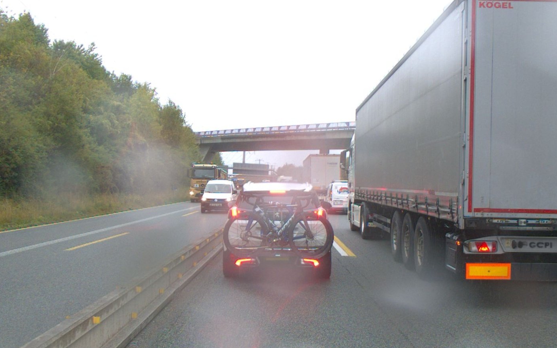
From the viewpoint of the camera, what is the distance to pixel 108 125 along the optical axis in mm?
48394

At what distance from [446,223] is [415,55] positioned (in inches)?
79.9

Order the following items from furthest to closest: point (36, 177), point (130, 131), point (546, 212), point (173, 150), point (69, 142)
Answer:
point (173, 150) > point (130, 131) > point (69, 142) > point (36, 177) > point (546, 212)

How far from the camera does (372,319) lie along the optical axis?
294 inches

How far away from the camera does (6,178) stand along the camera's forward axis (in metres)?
30.9

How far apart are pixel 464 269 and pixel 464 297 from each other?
14.2 inches

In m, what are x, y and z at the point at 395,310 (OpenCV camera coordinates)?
(1.49, 1.66, 8.09)

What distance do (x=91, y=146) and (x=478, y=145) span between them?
37.8 metres

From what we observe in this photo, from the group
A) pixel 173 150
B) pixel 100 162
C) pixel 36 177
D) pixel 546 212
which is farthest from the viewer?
pixel 173 150

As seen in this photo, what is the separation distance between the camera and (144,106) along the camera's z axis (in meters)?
69.5

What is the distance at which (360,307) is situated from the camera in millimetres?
8282

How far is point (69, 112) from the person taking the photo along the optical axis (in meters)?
37.2

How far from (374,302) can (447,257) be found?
116cm

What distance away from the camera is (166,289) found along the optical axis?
808cm

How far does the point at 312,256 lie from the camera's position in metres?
9.50

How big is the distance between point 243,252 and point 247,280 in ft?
1.29

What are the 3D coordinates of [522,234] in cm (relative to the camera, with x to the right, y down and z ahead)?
(435, 103, 1131)

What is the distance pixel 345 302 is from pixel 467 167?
8.51 ft

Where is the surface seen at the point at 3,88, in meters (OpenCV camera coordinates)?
(-13.99, -4.16, 33.27)

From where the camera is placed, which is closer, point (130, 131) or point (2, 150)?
point (2, 150)

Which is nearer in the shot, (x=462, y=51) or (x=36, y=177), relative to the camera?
(x=462, y=51)

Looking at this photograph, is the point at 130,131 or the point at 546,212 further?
the point at 130,131

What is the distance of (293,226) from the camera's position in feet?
32.2
